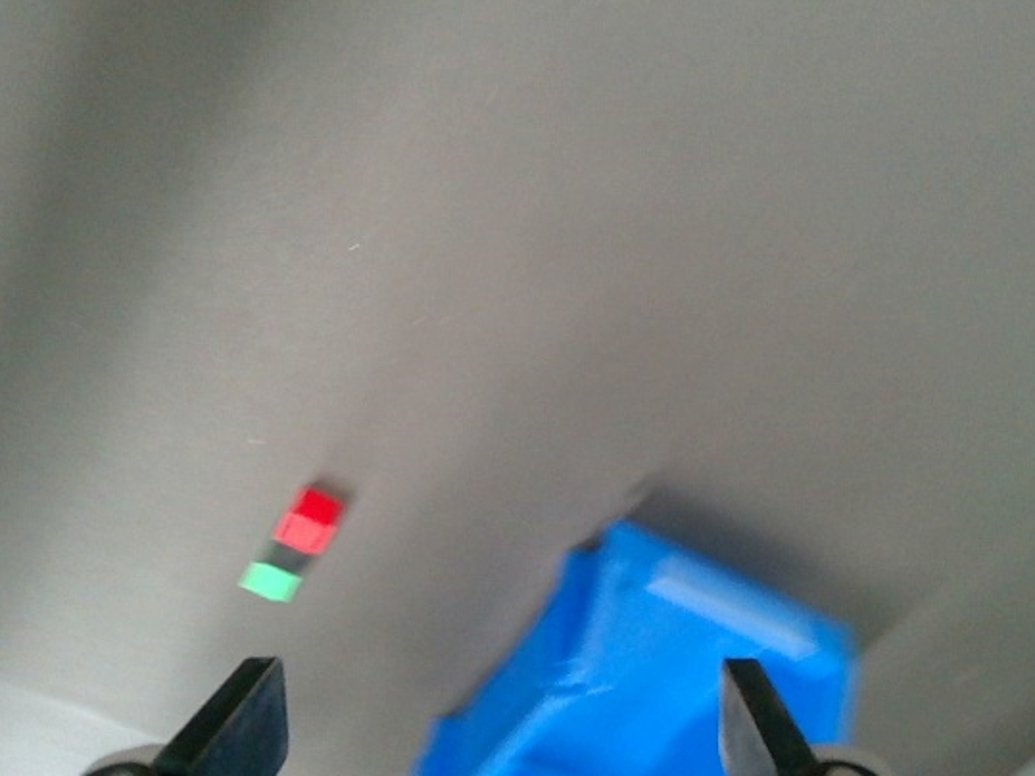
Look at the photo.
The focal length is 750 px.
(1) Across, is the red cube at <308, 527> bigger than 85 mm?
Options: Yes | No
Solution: No
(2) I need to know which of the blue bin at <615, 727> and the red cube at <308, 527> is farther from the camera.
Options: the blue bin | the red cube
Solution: the blue bin
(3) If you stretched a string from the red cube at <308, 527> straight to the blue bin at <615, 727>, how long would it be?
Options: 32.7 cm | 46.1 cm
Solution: 32.7 cm
